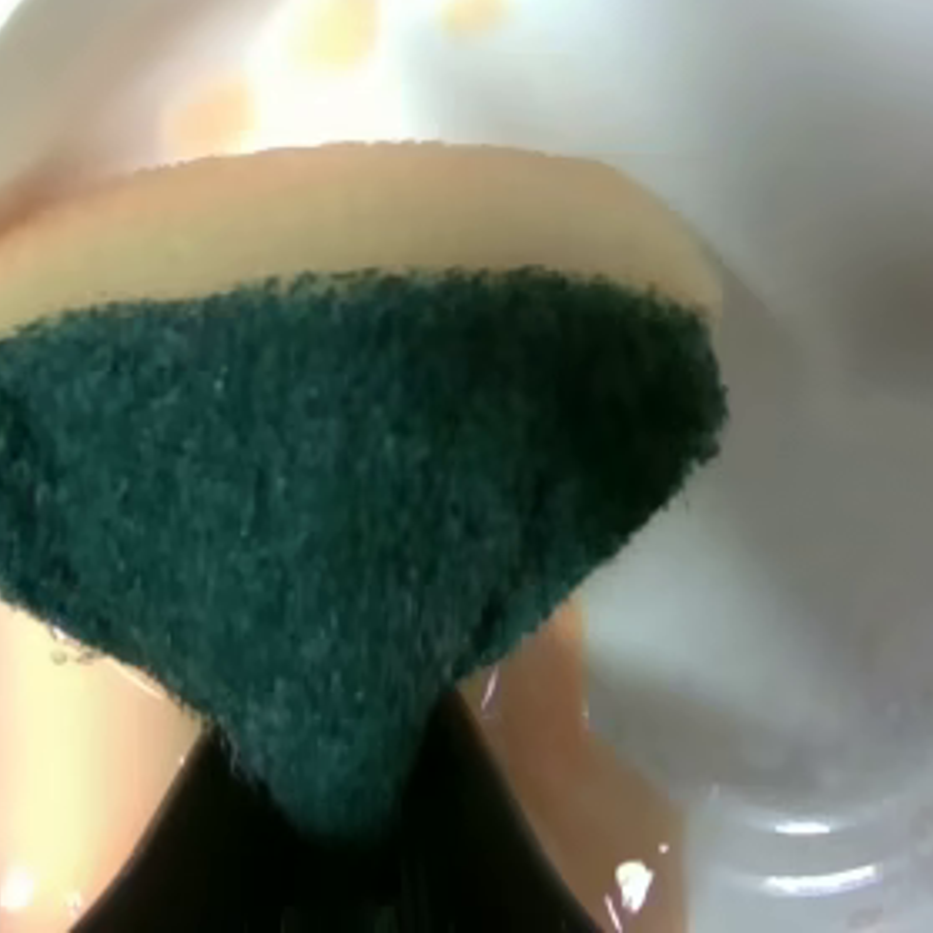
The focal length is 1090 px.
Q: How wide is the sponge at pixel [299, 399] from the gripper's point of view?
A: 0.047 m
